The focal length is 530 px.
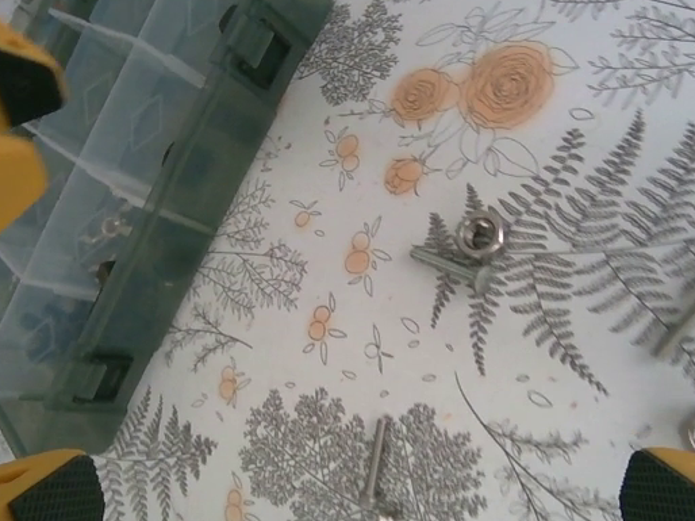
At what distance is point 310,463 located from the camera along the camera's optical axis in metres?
0.23

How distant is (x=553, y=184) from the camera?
20.4 cm

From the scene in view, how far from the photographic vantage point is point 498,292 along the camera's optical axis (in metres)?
0.20

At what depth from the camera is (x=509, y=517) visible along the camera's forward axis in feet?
0.59

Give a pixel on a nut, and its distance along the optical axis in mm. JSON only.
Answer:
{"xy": [480, 237], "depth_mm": 214}

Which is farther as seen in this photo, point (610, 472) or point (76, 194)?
point (76, 194)

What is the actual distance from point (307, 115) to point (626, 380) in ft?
0.66

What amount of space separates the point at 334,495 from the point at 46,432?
15.6 cm

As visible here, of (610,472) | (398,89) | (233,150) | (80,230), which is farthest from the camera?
(80,230)

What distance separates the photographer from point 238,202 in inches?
11.83

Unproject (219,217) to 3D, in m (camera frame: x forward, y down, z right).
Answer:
(0.295, -0.024, -0.070)

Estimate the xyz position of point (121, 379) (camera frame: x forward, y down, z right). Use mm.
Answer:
(290, 65, -124)

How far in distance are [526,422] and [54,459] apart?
0.15m

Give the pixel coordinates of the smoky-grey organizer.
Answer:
[129,188]

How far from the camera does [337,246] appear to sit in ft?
0.83

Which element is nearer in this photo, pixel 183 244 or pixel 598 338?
pixel 598 338

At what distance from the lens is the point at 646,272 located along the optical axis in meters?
0.18

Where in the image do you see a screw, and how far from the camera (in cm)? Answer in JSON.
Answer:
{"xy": [453, 268], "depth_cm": 21.2}

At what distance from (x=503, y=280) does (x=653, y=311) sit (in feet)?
0.17

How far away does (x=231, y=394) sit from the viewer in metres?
0.27
